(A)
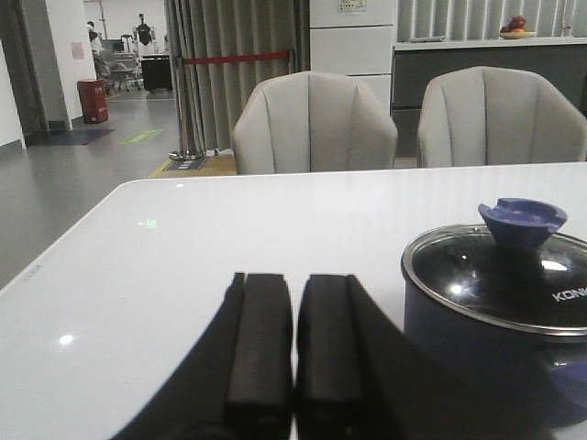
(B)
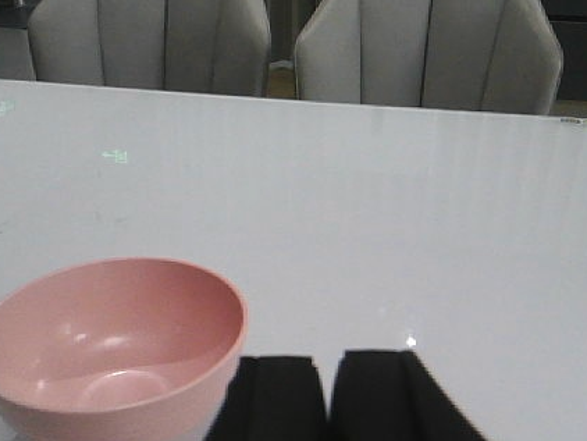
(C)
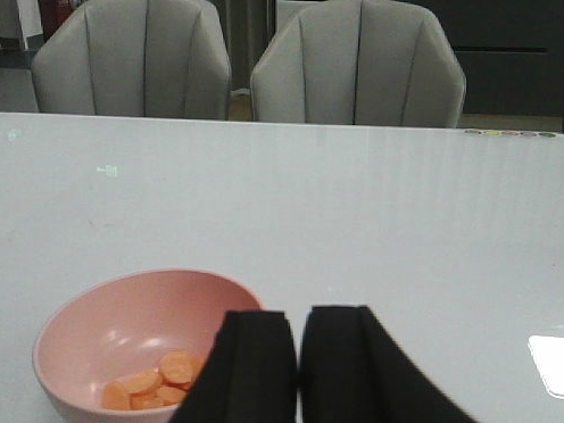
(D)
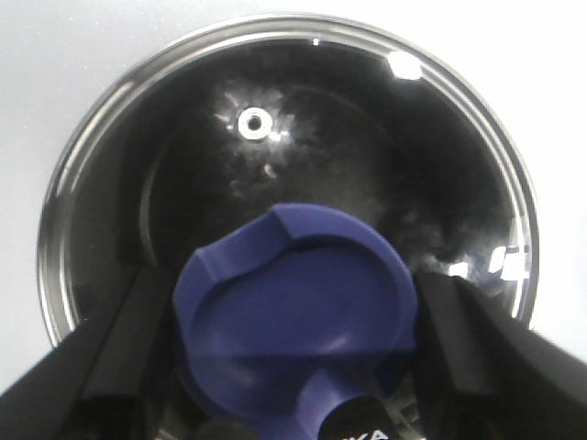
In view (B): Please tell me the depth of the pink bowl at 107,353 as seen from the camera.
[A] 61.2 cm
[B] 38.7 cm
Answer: [B] 38.7 cm
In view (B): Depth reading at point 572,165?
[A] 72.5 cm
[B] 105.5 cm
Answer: [A] 72.5 cm
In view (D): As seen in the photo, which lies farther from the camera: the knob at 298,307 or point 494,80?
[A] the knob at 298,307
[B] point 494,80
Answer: [B] point 494,80
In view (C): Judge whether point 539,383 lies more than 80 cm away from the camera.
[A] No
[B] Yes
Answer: [A] No
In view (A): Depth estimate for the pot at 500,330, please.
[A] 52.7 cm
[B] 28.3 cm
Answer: [B] 28.3 cm
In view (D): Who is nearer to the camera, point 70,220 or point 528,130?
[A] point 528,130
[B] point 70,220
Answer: [B] point 70,220
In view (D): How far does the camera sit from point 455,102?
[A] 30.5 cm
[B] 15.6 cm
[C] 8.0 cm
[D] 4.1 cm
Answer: [B] 15.6 cm
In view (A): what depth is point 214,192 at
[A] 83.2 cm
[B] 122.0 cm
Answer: [A] 83.2 cm
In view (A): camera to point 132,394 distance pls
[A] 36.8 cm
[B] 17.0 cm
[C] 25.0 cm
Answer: [A] 36.8 cm
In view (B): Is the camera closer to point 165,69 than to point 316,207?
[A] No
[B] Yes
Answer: [A] No
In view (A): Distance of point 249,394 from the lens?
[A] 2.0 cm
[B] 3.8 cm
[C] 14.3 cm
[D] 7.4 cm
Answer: [D] 7.4 cm
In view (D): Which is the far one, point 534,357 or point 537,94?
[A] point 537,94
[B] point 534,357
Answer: [A] point 537,94
